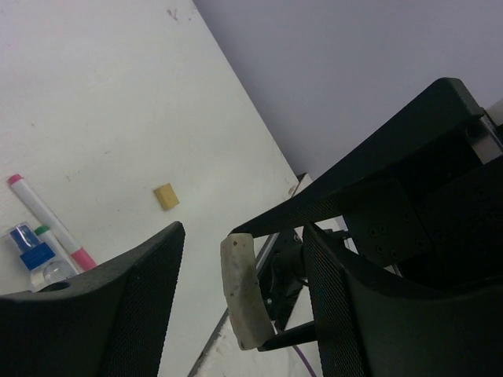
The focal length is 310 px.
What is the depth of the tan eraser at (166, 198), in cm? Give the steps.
True size ≈ 3.2 cm
Endpoints: (161, 186), (171, 207)
Size in pixels = √((171 − 161)² + (207 − 186)²) = 23 px
Depth = focal length × true size / size in pixels = 310 × 3.2 / 23 = 43.1 cm
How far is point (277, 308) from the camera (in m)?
0.534
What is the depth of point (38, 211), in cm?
29.5
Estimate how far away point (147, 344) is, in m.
0.103
